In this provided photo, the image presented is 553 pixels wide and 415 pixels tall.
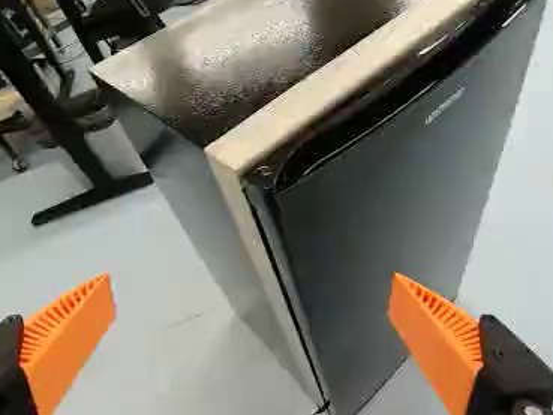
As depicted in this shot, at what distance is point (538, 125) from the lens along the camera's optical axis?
138.4 centimetres

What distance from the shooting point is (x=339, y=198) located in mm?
341

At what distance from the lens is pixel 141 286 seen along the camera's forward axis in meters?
1.162

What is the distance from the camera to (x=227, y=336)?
99.6 centimetres

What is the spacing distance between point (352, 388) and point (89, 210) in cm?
127.0

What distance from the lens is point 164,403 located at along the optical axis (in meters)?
0.899

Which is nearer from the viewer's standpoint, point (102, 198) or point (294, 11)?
point (294, 11)

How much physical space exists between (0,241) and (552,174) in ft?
6.944

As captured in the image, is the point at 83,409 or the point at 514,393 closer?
the point at 514,393

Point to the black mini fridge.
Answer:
[194,197]

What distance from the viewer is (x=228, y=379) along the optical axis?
3.002ft

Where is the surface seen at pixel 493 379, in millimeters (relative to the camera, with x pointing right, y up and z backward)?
(68, -54, -117)

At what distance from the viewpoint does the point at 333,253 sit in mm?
388

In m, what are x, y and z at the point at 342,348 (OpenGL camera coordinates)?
(0.100, -0.216, -0.558)

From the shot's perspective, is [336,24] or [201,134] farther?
[336,24]

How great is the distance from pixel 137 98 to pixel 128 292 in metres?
0.913

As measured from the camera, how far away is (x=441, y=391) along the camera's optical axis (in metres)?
0.140

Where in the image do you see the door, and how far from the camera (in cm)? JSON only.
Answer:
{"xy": [405, 217], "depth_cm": 47.5}

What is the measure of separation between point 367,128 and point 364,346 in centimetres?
44.1
